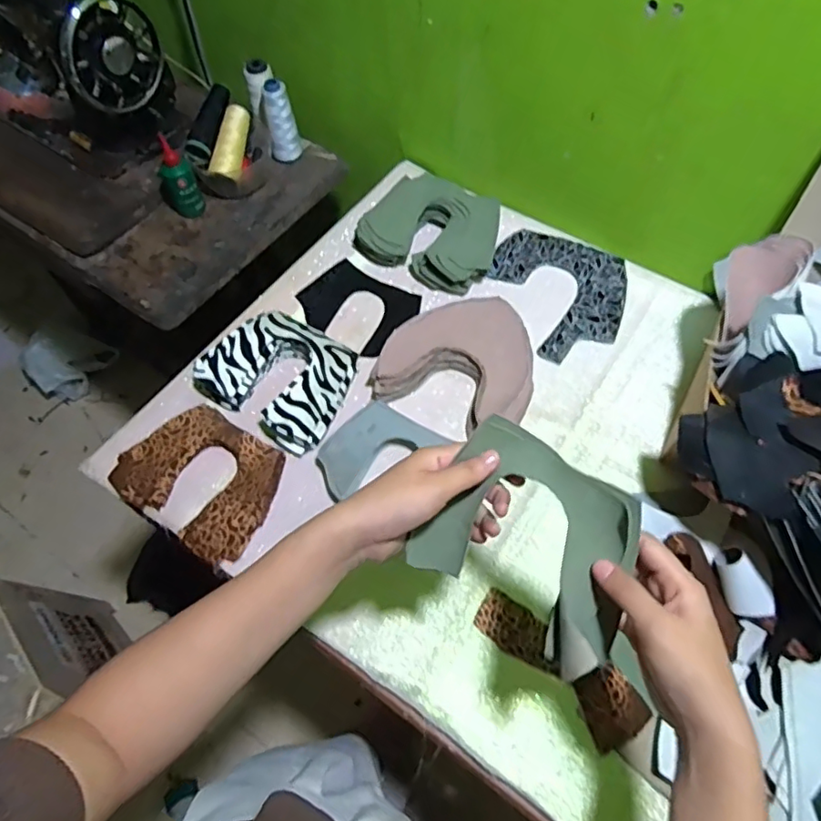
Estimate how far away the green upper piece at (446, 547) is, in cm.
37.8
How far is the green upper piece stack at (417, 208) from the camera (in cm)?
77.4
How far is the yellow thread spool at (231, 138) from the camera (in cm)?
84.1
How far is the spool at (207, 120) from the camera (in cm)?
83.3
